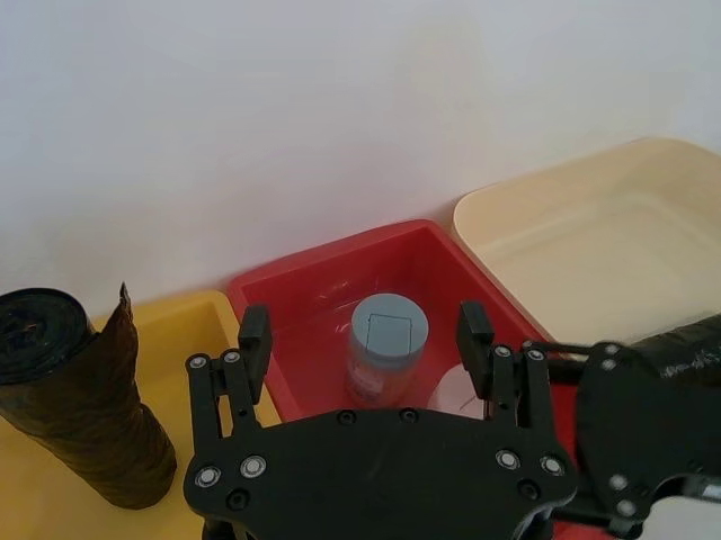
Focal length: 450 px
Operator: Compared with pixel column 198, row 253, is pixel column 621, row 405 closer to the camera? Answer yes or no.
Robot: Yes
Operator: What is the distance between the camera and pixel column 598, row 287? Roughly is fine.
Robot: The camera is 44 cm from pixel column 598, row 287.
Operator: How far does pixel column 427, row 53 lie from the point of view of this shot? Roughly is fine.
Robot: Looks like 28 cm.
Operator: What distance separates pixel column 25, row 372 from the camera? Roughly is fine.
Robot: 16 cm.
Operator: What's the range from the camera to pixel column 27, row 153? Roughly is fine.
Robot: Looks like 21 cm.
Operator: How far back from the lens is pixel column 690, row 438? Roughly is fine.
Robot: Close to 15 cm.
